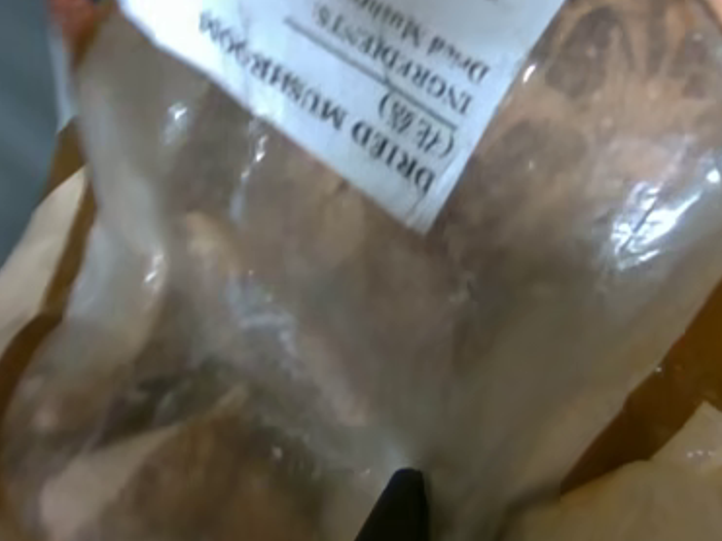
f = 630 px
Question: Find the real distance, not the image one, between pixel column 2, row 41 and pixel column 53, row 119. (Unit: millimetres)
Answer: approximately 14 millimetres

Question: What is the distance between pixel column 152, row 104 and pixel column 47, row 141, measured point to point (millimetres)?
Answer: approximately 24 millimetres

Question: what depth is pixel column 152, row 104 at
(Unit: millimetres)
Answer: approximately 108 millimetres

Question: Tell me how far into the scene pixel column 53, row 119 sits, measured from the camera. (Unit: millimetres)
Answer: approximately 117 millimetres

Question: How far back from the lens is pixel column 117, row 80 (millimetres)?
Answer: approximately 109 millimetres

